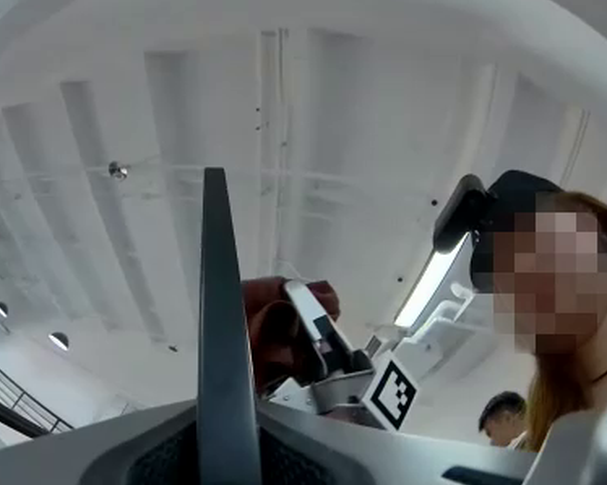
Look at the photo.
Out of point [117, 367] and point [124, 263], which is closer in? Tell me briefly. Point [124, 263] is closer to the camera.
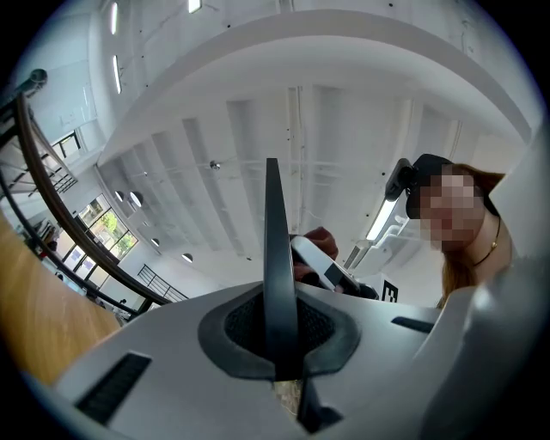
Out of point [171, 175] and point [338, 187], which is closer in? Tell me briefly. Point [338, 187] is closer to the camera.
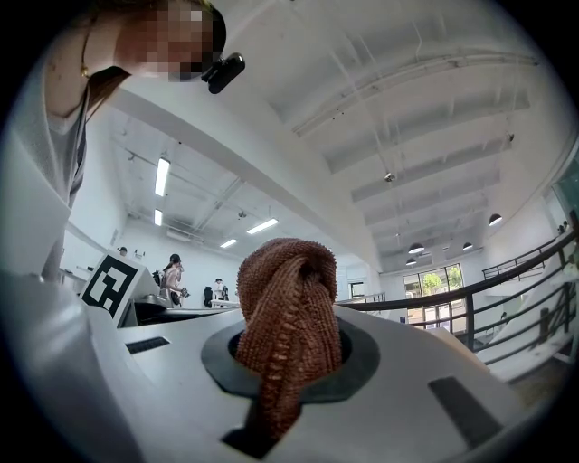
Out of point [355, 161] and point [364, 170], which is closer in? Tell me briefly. Point [355, 161] is closer to the camera.
